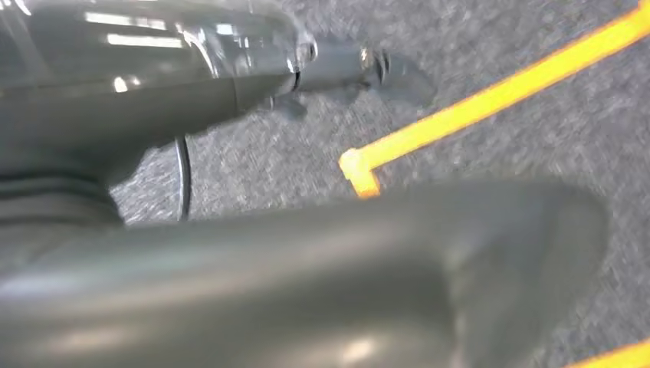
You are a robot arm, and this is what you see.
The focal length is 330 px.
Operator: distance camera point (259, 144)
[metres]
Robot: 0.77 metres
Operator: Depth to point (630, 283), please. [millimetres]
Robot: 646 millimetres
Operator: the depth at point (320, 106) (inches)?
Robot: 30 inches
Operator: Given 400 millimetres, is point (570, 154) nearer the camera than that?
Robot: no
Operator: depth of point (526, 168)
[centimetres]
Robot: 67 centimetres
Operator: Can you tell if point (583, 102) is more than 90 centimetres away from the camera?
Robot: no
